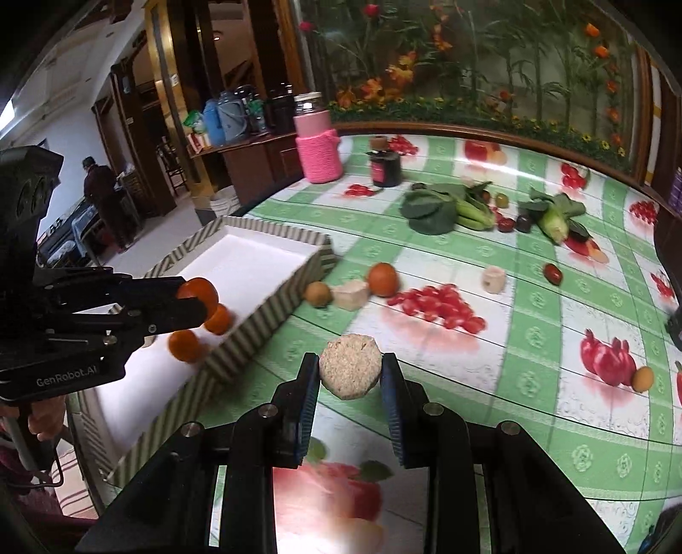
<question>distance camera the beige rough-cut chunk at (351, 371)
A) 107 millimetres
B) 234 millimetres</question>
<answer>A</answer>
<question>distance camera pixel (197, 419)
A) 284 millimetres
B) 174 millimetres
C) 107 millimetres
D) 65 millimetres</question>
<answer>B</answer>
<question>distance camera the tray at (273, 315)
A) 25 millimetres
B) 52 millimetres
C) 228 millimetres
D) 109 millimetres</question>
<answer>C</answer>
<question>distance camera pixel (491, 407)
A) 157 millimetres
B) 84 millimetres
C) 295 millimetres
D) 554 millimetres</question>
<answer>A</answer>
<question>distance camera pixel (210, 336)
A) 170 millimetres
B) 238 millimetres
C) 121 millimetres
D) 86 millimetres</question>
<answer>B</answer>
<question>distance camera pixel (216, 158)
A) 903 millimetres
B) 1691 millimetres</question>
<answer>B</answer>
